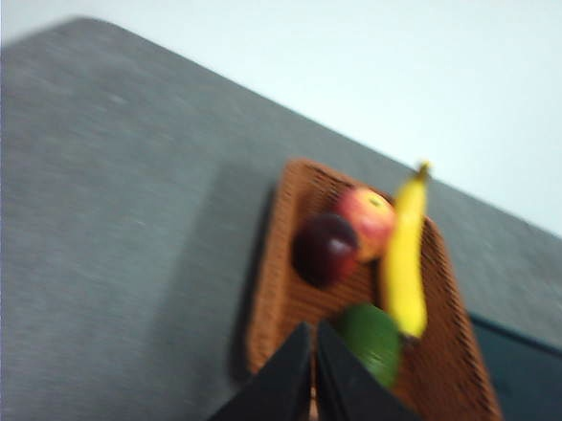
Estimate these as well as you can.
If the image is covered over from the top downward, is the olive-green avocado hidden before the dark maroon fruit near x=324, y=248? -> no
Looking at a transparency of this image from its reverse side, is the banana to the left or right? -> left
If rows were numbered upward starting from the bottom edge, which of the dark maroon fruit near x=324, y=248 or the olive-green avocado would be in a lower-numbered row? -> the olive-green avocado
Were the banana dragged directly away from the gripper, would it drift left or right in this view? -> right
